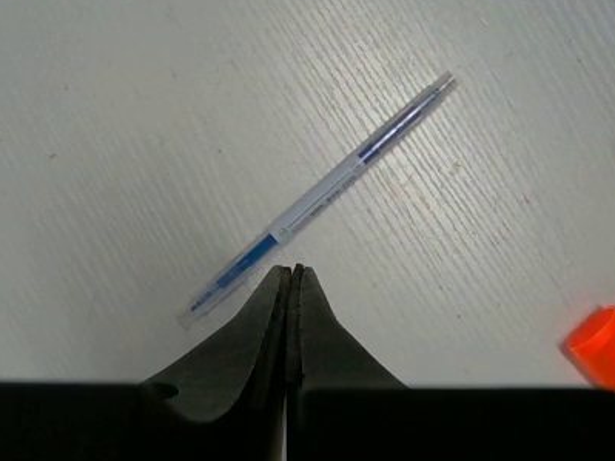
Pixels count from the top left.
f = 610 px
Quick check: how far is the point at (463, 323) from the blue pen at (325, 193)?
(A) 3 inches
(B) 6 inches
(A)
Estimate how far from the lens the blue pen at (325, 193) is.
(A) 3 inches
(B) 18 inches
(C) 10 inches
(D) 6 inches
(C)
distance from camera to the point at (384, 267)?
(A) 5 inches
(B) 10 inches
(B)
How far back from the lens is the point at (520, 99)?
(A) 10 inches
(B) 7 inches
(A)
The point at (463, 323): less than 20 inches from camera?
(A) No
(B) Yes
(B)
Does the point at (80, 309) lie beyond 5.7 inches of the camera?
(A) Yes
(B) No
(A)
